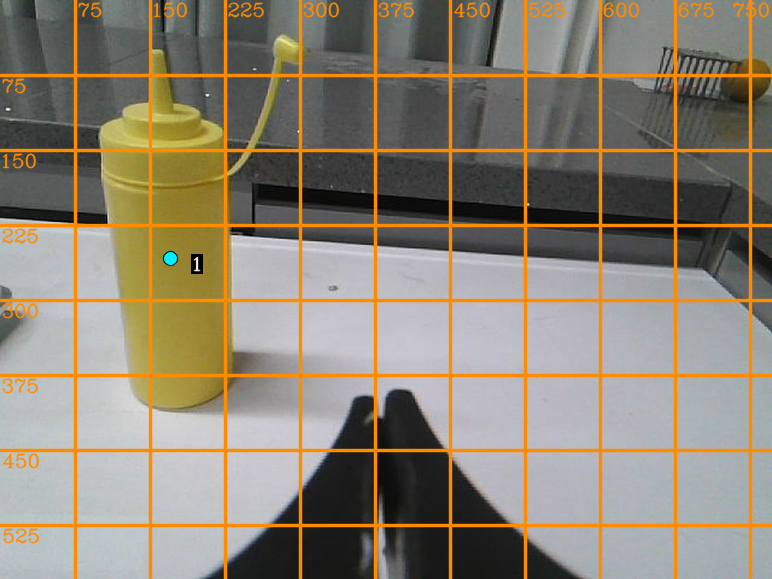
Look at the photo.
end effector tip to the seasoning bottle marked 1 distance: 22.9 cm
